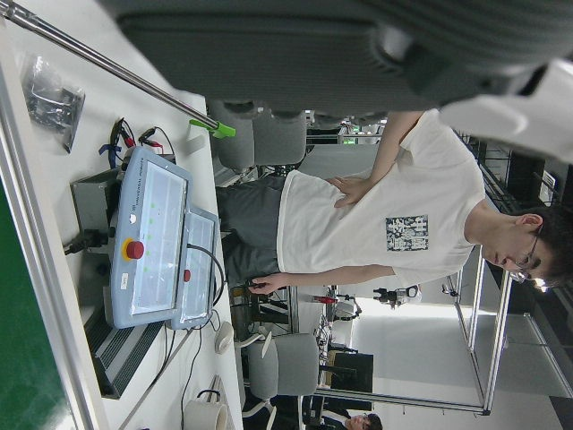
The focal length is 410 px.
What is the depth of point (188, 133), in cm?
104.7
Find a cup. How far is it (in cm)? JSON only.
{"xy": [201, 416], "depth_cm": 99.1}
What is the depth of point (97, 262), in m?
0.690
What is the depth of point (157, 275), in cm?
74.0
